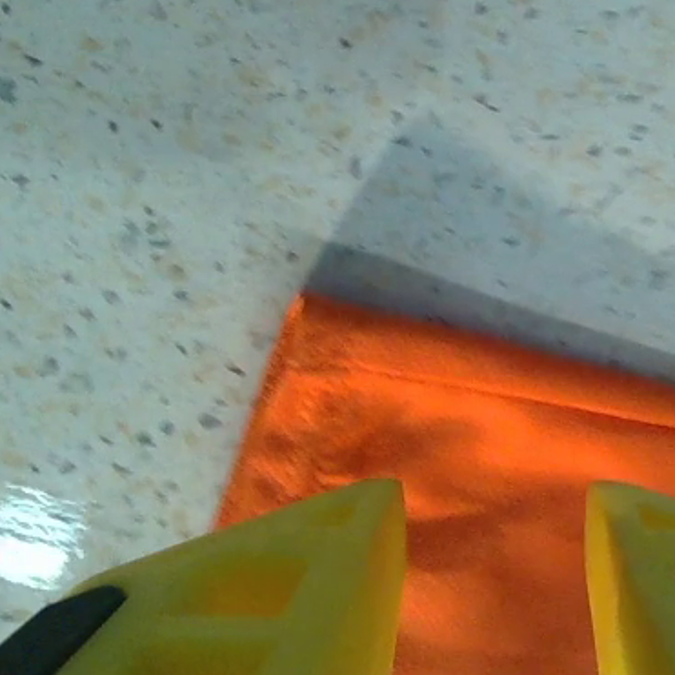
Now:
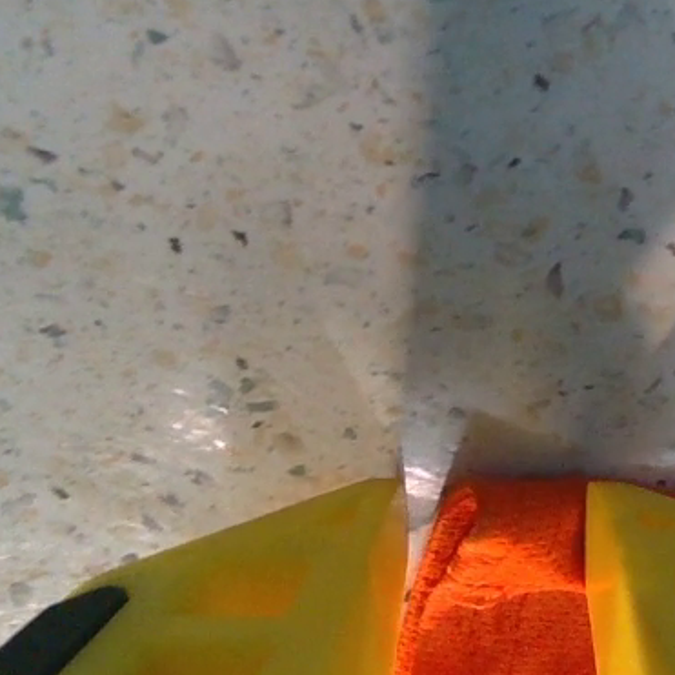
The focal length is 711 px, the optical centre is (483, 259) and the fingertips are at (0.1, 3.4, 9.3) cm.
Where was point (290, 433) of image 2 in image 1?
[178, 266]
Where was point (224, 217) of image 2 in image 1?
[146, 110]
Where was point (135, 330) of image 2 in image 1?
[78, 183]
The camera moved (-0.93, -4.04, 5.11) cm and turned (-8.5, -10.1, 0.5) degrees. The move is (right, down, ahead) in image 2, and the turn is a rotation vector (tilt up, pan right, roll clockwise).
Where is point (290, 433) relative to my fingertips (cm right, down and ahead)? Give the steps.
Same point in image 1: (178, 266)
Lens distortion: small
With the camera's turn undone = (178, 266) rotated by (8.5, 10.1, -0.5) degrees = (315, 164)
Parallax in y = 164 - 433 = -269 px
Pixels from centre = 164 - 259 = -95 px
Depth = (focal length × move down - pixels from centre × move ahead) / parallax = (711 × (-4.04) - (-95) × 5.11) / (-269) = (-2872.44 - (-485.45)) / (-269) = -2386.99 / (-269) = 8.9 cm
Right of the camera = (x - centre x) × depth / focal length = (290 - 483) × 8.9 / 711 = -2.4 cm
Down from the camera = (y - centre y) × depth / focal length = (433 - 259) × 8.9 / 711 = 2.2 cm
From the fingertips = (right, down, depth) - fingertips = (-2.4, 2.2, 8.9) - (0.1, 3.4, 9.3) = (-2.5, -1.2, -0.4) cm
Between the fingers? maybe
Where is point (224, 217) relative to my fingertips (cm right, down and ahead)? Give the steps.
Same point in image 1: (146, 110)
Lens distortion: small
With the camera's turn undone = (146, 110) rotated by (8.5, 10.1, -0.5) degrees = (277, 12)
Parallax in y = 12 - 217 = -205 px
Pixels from centre = 12 - 259 = -247 px
Depth = (focal length × move down - pixels from centre × move ahead) / parallax = (711 × (-4.04) - (-247) × 5.11) / (-205) = (-2872.44 - (-1262.17)) / (-205) = -1610.27 / (-205) = 7.9 cm
Right of the camera = (x - centre x) × depth / focal length = (224 - 483) × 7.9 / 711 = -2.9 cm
Down from the camera = (y - centre y) × depth / focal length = (217 - 259) × 7.9 / 711 = -0.5 cm
From the fingertips = (right, down, depth) - fingertips = (-2.9, -0.5, 7.9) - (0.1, 3.4, 9.3) = (-3.0, -3.9, -1.4) cm
Between the fingers? no
